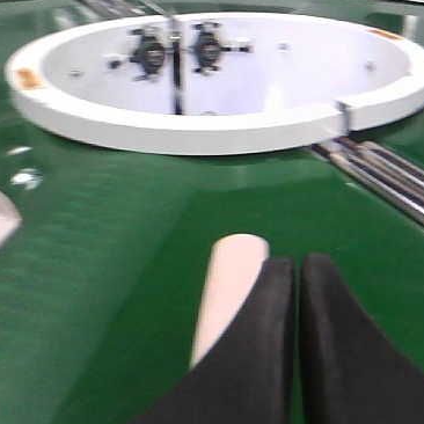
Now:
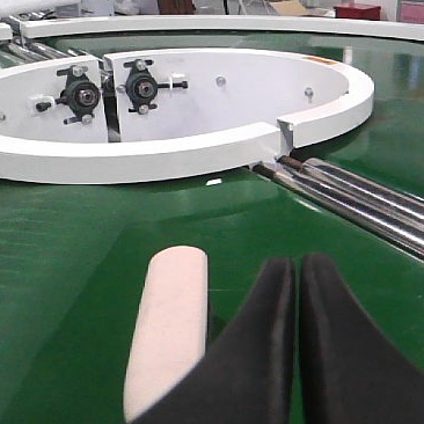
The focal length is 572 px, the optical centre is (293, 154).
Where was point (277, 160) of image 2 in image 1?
[335, 140]
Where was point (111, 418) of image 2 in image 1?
[175, 382]
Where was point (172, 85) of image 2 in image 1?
[236, 49]
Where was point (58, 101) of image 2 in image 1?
[128, 59]
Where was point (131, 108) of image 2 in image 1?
[196, 68]
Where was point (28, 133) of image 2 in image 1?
[101, 92]
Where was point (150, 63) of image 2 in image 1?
[216, 26]
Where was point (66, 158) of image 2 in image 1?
[139, 127]
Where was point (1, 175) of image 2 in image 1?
[80, 138]
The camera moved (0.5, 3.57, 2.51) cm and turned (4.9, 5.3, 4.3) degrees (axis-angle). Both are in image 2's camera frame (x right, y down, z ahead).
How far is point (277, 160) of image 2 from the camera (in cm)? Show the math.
Match in image 1: (335, 140)
Lens distortion: small
Corrected for the turn = (335, 140) rotated by (-4.9, -5.3, -4.3) degrees = (283, 188)
Shift in y = 188 − 160 = 28 px
Pixels from centre = 188 − 154 = 34 px
Depth = (focal length × move down − pixels from centre × move ahead) / shift = (572 × 3.57 − 34 × 2.51) / 28 = (2042.04 − 85.34) / 28 = 1956.7 / 28 = 69.9 cm
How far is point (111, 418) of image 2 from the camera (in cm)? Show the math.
Match in image 1: (175, 382)
Lens distortion: small
Corrected for the turn = (175, 382) rotated by (-4.9, -5.3, -4.3) degrees = (133, 458)
Shift in y = 458 − 418 = 40 px
Pixels from centre = 458 − 154 = 304 px
Depth = (focal length × move down − pixels from centre × move ahead) / shift = (572 × 3.57 − 304 × 2.51) / 40 = (2042.04 − 763.04) / 40 = 1279 / 40 = 32.0 cm
